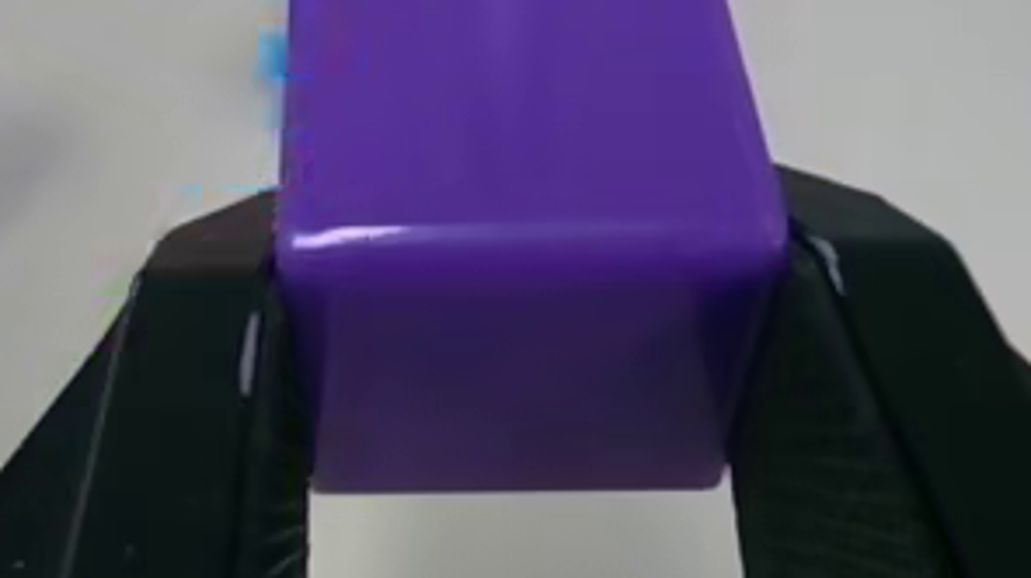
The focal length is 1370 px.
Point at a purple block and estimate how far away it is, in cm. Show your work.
Pixel: (520, 189)
Endpoints: (279, 213), (784, 207)
Size in pixels = sqrt((784 - 279)**2 + (213 - 207)**2) = 505 px
Actual size ~ 2.9 cm
Distance = focal length * actual size / size in pixels = 1370 * 2.9 / 505 = 7.9 cm
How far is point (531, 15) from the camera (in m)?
0.090
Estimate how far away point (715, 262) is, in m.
0.077
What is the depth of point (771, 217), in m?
0.078
